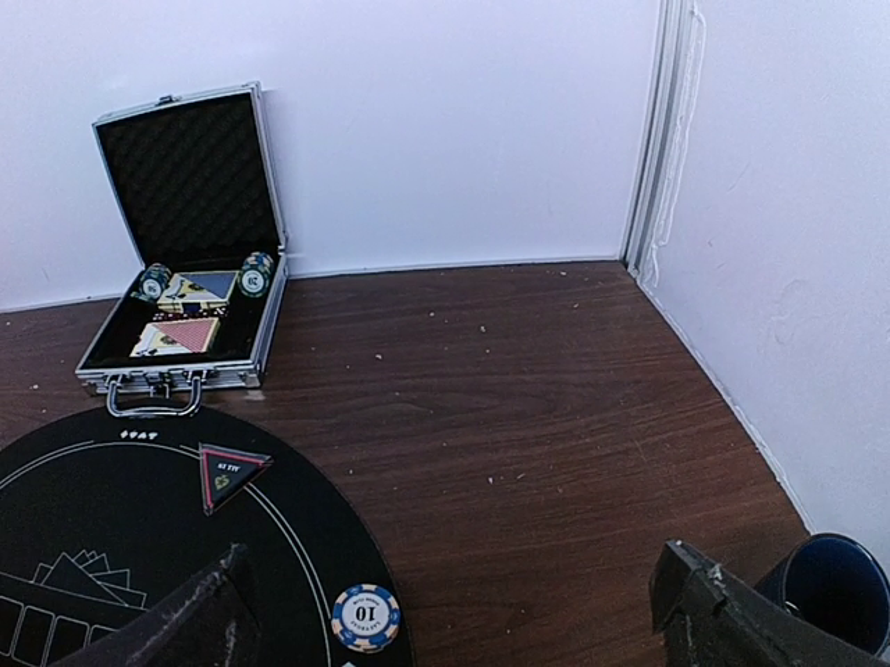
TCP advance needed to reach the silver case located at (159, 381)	10.5 in.
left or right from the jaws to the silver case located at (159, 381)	Left.
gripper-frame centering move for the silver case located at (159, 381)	10.9 in to the left, 4.3 in down.
